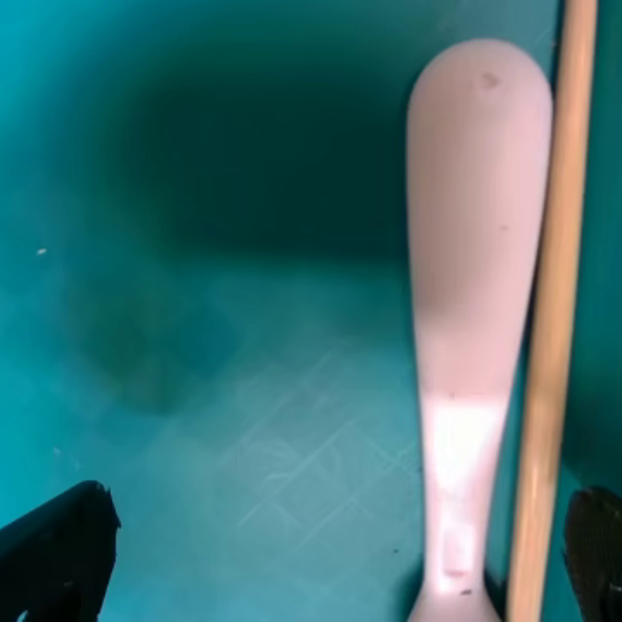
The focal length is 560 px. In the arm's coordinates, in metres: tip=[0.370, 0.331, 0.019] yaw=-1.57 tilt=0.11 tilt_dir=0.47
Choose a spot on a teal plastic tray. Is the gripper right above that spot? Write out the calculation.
Teal plastic tray: at (99, 285)
Going straight down, the gripper lands at: (344, 446)
Gap right in the image ≈ -0.047 m
Gap up in the image ≈ 0.032 m
Image right, in the arm's axes = (cos(yaw), sin(yaw)) = (cos(-1.57), sin(-1.57)) = (0.001, -1.000)
Image up, in the arm's axes = (-sin(yaw), cos(yaw)) = (1.000, 0.001)
Move = gap right × image right + gap up × image up = -0.047 × (0.001, -1.000) + 0.032 × (1.000, 0.001) = (0.032, 0.047) m
New position = tip + move = (0.370, 0.331) + (0.032, 0.047) = (0.402, 0.378) m
Length of the move = √(0.032² + 0.047²) = 0.057 m
Lined up (within 0.02 m)? 0.057 ≥ 0.02, so no
